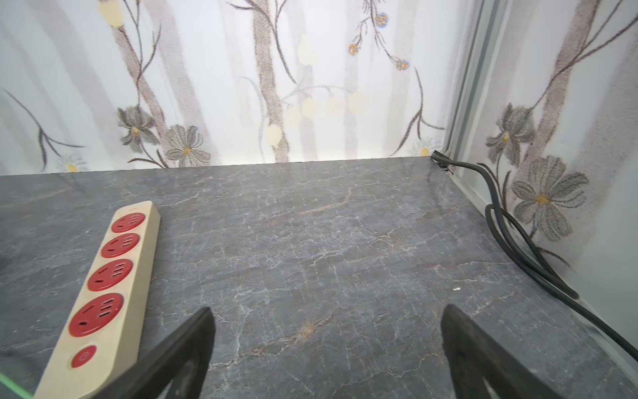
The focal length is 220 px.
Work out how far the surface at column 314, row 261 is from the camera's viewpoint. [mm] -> 276
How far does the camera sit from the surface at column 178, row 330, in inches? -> 3.0
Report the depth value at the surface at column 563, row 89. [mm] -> 288
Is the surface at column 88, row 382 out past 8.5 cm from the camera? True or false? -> true
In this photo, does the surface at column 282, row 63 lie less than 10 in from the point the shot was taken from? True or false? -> false
